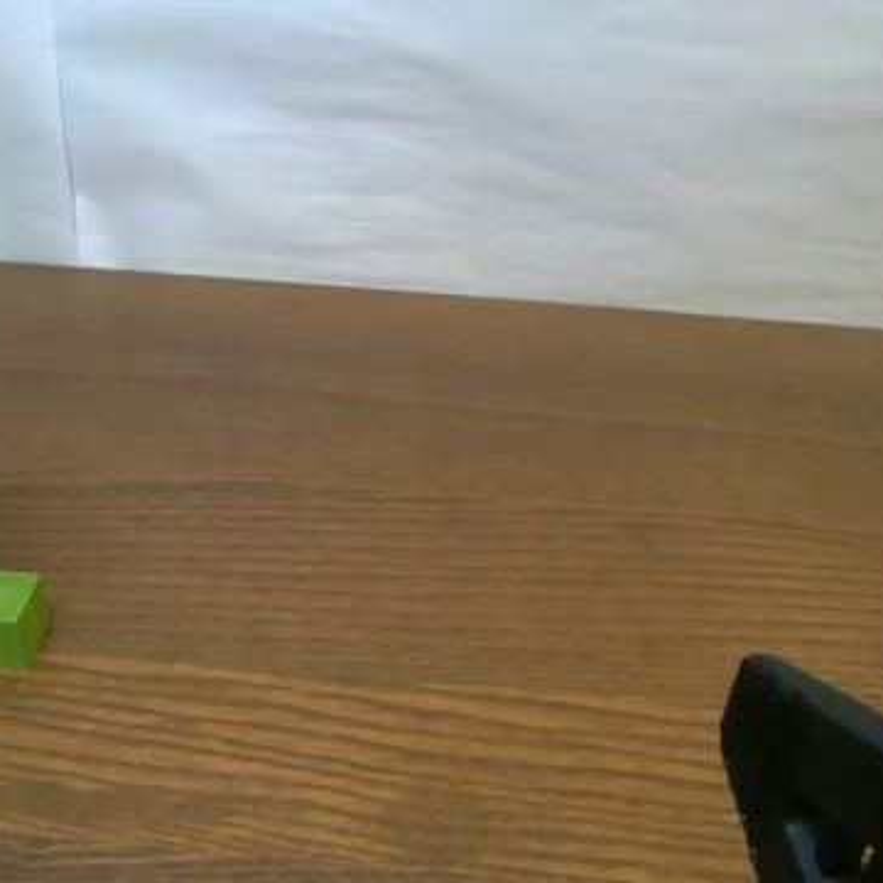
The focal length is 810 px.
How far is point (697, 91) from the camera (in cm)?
53.8
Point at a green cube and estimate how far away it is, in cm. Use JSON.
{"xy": [1, 614], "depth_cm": 30.2}
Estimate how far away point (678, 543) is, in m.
0.39
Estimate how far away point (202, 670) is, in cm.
31.2
